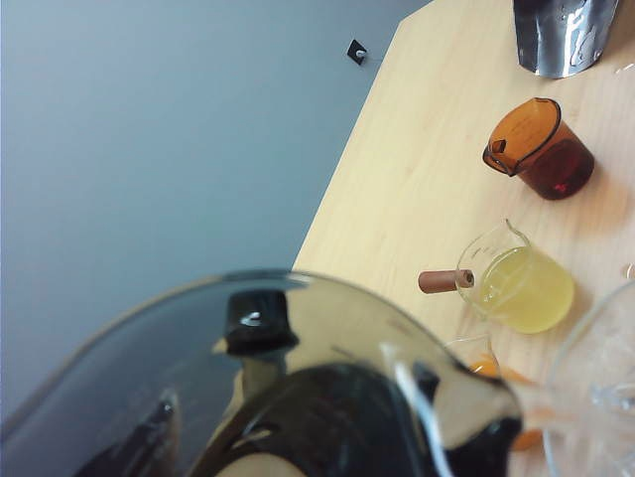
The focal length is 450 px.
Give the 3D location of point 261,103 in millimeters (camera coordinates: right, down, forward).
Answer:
(-261, -550, 1829)

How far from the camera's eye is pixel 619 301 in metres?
0.290

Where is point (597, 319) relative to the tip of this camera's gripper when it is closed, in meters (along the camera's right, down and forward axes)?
(0.187, 0.014, 0.201)

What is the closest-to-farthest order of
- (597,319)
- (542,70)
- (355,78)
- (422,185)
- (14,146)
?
1. (597,319)
2. (542,70)
3. (422,185)
4. (14,146)
5. (355,78)

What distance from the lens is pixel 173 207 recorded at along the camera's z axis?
5.248 feet

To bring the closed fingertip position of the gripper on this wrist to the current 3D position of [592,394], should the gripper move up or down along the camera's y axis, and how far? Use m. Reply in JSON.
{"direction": "down", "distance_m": 0.056}

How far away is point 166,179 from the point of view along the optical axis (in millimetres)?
1592

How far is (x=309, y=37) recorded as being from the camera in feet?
6.504

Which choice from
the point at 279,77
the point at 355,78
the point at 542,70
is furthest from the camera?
the point at 355,78

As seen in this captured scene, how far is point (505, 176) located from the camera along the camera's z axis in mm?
422

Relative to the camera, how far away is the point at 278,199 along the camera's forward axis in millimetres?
1835

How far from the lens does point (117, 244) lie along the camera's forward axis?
1.492 meters

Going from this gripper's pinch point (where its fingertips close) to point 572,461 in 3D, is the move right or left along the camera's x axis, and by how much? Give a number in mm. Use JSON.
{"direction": "right", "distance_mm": 155}

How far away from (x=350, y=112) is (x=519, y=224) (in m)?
1.808

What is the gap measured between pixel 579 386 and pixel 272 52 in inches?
72.65

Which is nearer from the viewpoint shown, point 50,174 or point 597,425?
point 597,425

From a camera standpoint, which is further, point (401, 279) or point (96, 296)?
point (96, 296)

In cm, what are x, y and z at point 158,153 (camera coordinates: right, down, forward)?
(-58.7, -30.1, 158.3)

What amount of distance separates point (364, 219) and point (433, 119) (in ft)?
0.495

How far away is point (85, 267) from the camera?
1.437 metres

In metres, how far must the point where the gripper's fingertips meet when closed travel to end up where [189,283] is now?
1.597

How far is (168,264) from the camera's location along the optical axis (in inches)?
62.20

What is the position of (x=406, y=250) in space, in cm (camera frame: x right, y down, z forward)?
(8.7, 1.2, 48.5)

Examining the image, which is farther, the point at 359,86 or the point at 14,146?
the point at 359,86

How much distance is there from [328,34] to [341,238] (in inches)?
67.52

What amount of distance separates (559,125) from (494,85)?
0.202 meters

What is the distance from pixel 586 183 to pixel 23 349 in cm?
151.9
